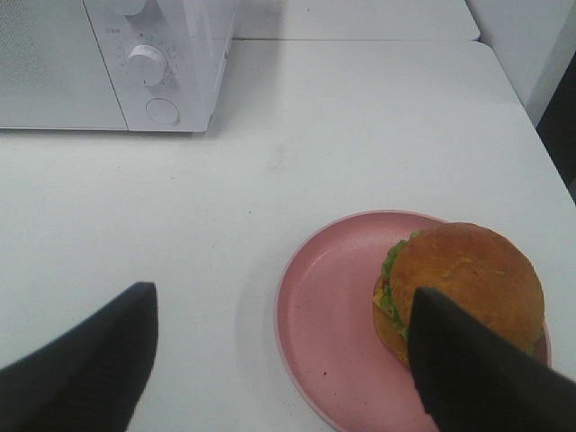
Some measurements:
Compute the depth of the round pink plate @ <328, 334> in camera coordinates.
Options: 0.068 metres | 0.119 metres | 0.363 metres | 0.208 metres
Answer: 0.363 metres
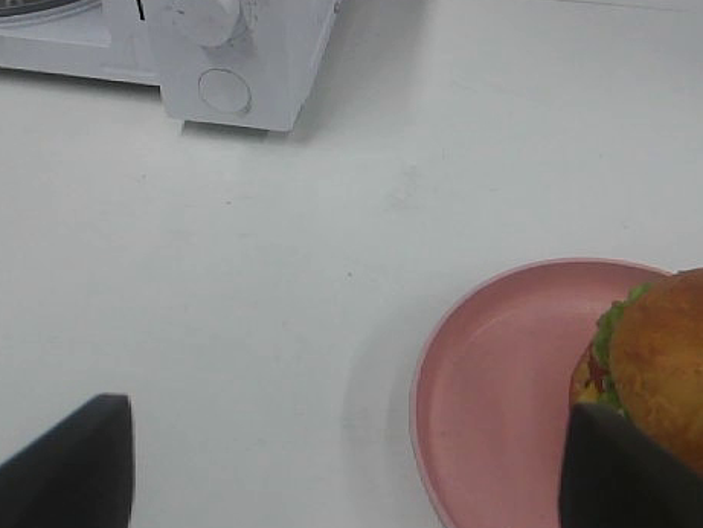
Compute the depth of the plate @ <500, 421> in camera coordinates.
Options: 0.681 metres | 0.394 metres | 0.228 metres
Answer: 0.394 metres
